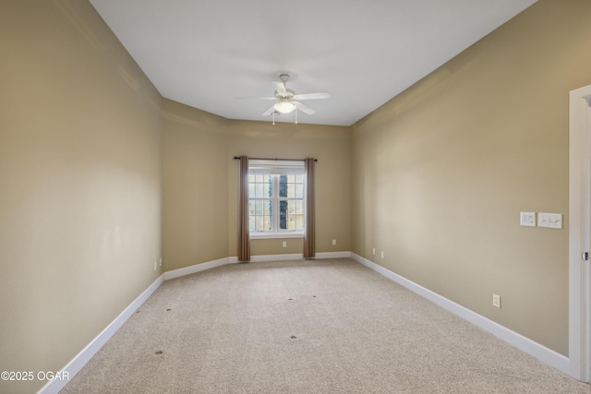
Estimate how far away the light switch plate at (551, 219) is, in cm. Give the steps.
Edges: (537, 219), (562, 221)
Real size ~ 20.6 cm
Size in pixels = sqrt((562 - 537)**2 + (221 - 219)**2) = 25 px
Focal length ~ 260 px
Distance from the camera = focal length * real size / size in pixels = 260 * 20.6 / 25 = 214.2 cm
